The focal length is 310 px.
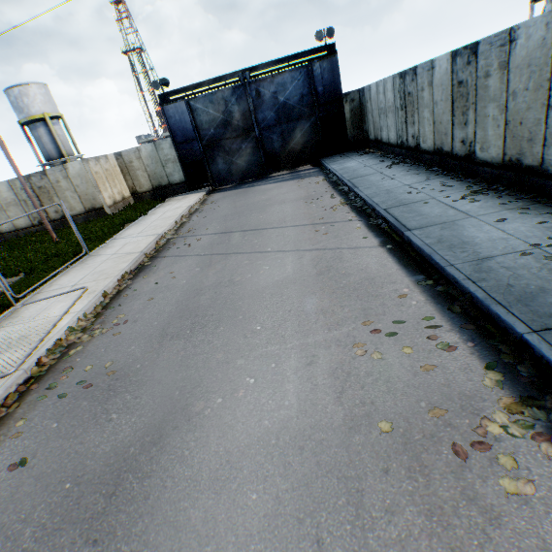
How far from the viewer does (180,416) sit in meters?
4.02

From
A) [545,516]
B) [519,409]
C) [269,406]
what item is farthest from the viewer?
[269,406]

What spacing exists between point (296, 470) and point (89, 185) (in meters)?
20.0

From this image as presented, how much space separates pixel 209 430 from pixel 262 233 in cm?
697

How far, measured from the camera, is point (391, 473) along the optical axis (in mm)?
2892

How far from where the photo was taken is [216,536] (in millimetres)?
2754

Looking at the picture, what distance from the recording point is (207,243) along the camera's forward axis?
10282 mm

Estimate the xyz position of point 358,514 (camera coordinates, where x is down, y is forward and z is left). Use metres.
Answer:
(1.98, 2.67, -0.68)

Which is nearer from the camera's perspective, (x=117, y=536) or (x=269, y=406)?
(x=117, y=536)

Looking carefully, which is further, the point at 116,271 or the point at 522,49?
the point at 116,271

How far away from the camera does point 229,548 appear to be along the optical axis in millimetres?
2660

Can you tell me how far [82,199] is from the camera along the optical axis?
18.3 meters

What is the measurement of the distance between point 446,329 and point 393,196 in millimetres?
6149

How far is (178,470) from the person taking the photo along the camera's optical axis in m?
3.37

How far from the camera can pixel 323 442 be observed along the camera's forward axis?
10.8ft

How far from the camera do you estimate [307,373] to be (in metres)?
4.19

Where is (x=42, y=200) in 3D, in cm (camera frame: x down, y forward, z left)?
(-463, 1828, 1420)

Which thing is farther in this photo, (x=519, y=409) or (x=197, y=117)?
(x=197, y=117)

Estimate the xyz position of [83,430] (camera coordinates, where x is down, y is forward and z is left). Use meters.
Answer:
(2.07, 4.18, 2.59)

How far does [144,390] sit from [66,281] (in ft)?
22.7

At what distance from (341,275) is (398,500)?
13.4 ft

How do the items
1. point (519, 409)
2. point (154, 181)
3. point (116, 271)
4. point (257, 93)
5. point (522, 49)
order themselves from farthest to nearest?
point (154, 181) → point (257, 93) → point (116, 271) → point (522, 49) → point (519, 409)

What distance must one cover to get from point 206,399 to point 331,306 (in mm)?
2531
